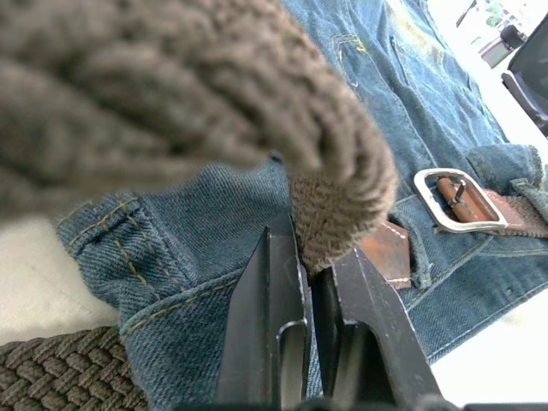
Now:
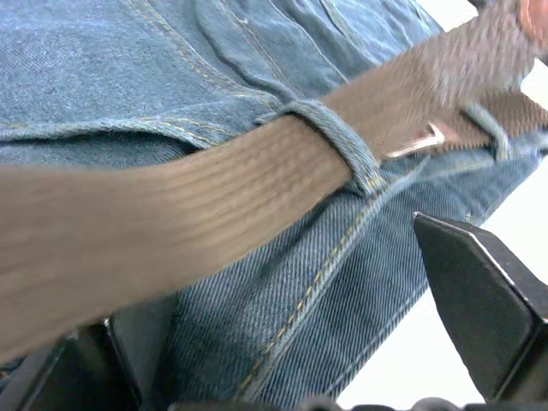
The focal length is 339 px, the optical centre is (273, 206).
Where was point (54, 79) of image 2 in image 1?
hidden
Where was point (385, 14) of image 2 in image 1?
[463, 103]
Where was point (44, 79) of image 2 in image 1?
hidden
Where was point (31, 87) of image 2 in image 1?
hidden
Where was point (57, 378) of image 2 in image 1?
on the gripper
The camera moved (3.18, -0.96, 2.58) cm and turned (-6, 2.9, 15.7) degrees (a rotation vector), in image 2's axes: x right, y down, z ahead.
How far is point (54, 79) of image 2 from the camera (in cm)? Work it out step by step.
Same point in image 1: hidden, so can't triangulate
Depth by eye ~ 11.4 cm
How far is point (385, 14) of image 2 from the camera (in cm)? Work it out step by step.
Same point in image 1: (463, 103)
Lens distortion: small
Without the rotation = (463, 103) rotated by (6, -2.9, -15.7) degrees = (409, 19)
Disparity in x = 409 - 385 = 24 px
Pixels from centre = 409 - 273 = 136 px
Depth = (focal length * move right - pixels from centre * move ahead) / disparity = (339 * 3.18 - 136 * 2.58) / 24 = (1078.02 - 350.88) / 24 = 727.14 / 24 = 30.3 cm
